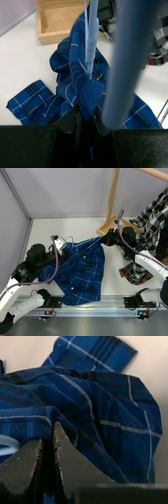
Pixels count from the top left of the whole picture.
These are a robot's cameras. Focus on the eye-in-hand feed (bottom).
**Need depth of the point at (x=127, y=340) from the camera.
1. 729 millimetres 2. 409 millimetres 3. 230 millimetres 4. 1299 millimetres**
2. 409 millimetres

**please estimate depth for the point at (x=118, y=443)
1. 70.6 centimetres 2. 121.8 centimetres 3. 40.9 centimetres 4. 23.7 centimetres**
4. 23.7 centimetres

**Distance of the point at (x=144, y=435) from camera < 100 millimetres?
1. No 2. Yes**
1. No

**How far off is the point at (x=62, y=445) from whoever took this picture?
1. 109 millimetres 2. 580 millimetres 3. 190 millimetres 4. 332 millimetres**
1. 109 millimetres

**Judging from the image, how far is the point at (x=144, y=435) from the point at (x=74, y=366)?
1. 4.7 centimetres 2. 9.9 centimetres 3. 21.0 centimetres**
3. 21.0 centimetres

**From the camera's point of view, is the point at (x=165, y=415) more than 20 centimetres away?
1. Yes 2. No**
1. Yes

